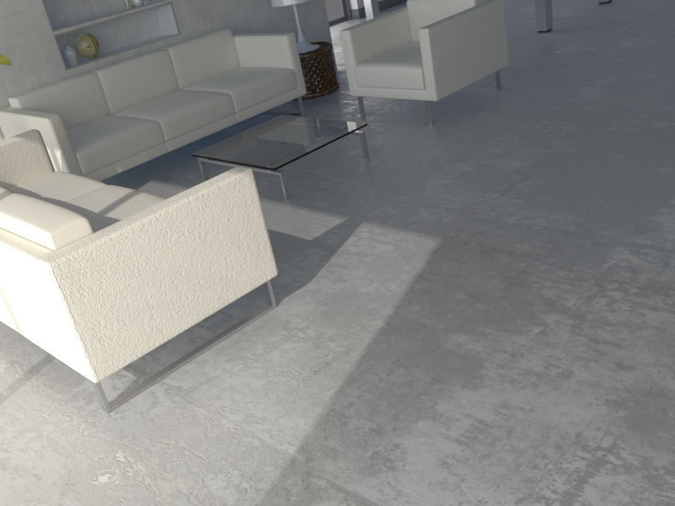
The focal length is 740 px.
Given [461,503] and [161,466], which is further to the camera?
[161,466]

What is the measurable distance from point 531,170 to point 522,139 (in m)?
0.48

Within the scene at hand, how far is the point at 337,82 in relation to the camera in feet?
19.8

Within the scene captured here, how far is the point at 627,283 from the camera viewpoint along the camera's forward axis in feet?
8.54

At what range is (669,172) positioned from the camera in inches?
133

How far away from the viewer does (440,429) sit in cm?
210

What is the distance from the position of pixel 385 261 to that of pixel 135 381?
1120 millimetres

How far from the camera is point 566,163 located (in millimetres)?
3693

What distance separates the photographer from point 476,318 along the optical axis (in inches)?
102

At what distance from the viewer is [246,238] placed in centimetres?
268

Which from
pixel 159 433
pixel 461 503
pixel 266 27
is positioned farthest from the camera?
pixel 266 27

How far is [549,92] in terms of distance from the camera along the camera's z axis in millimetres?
4819

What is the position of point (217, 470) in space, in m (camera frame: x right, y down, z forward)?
(-0.35, 0.63, 2.12)

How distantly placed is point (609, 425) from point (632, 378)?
22cm

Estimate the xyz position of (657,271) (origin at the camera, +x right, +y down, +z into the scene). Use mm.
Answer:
(1142, 66, 2642)

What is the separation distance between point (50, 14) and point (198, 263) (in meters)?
3.31

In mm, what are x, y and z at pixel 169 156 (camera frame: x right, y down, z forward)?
(-1165, -671, 5147)

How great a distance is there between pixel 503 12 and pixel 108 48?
9.11 feet

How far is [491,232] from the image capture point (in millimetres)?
3168

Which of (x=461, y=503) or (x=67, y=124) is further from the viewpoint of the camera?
(x=67, y=124)

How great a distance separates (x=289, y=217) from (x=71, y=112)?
1.95 m

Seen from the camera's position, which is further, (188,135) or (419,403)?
(188,135)

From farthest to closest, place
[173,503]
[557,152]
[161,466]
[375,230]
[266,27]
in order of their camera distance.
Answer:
[266,27], [557,152], [375,230], [161,466], [173,503]
